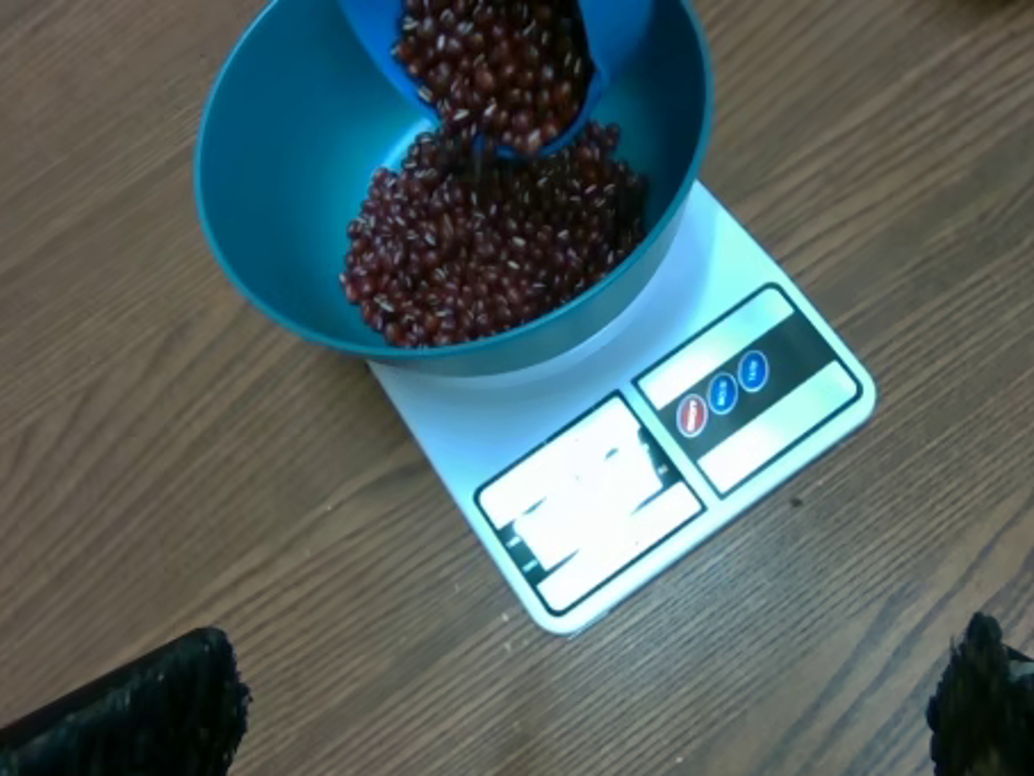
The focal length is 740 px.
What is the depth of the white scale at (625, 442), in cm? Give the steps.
Physical size ~ 15.3 cm
Opposite edges: (460, 508), (799, 290)
Apparent size = sqrt((799 - 460)**2 + (508 - 290)**2) = 403 px
Depth = focal length * physical size / apparent size = 740 * 15.3 / 403 = 28.1 cm
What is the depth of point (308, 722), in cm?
27.5
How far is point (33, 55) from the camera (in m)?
0.413
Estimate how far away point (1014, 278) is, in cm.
29.3
